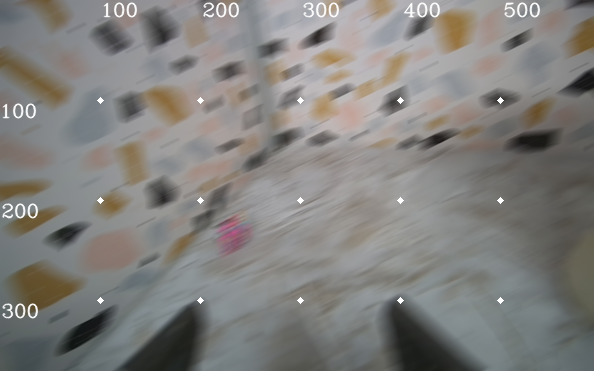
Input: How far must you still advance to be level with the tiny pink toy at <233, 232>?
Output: 16.3 centimeters.
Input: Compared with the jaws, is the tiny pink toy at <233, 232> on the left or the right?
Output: Left.
